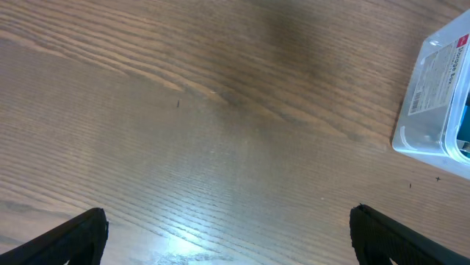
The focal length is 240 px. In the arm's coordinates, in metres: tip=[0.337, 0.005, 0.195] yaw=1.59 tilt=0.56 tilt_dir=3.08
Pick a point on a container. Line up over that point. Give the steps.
Container: pixel (431, 137)
Going straight down, the gripper lands at: (227, 177)
Error right in the picture ≈ 0.199 m
Error up in the picture ≈ 0.046 m
Picture right, in the arm's axes = (cos(yaw), sin(yaw)) = (cos(1.59), sin(1.59)) = (-0.019, 1.000)
Picture up, in the arm's axes = (-sin(yaw), cos(yaw)) = (-1.000, -0.019)
Move = error right × picture right + error up × picture up = 0.199 × (-0.019, 1.000) + 0.046 × (-1.000, -0.019) = (-0.050, 0.198) m
Goal = tip + move = (0.337, 0.005) + (-0.050, 0.198) = (0.287, 0.203) m
Length of the move = √((-0.050)² + 0.198²) = 0.204 m
Already lined up (within 0.02 m)? 0.204 ≥ 0.02, so no
